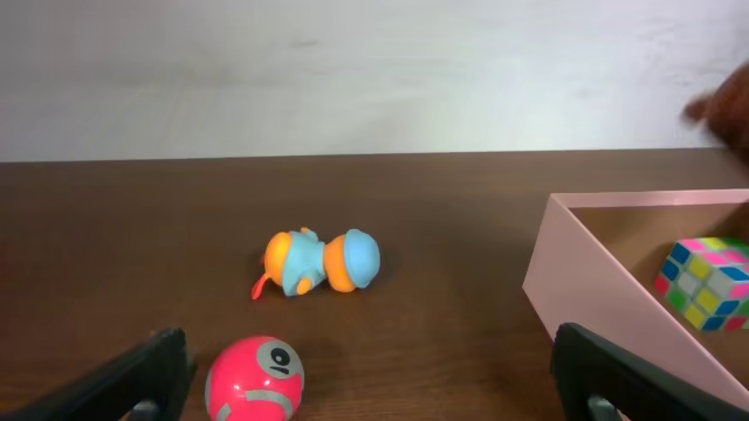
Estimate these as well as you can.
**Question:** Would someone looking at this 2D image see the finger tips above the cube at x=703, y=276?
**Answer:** no

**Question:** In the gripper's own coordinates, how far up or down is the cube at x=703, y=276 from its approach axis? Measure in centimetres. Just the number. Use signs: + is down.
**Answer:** 11.4

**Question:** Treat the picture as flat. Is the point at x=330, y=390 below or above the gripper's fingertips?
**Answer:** below

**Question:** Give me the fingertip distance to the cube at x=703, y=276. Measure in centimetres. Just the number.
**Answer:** 34.9

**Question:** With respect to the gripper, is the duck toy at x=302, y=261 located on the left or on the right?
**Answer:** left

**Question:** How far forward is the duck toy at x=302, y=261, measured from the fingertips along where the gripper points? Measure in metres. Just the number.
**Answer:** 0.209

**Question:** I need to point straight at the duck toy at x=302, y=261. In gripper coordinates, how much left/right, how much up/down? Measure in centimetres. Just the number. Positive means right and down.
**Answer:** (-6.4, 11.4)

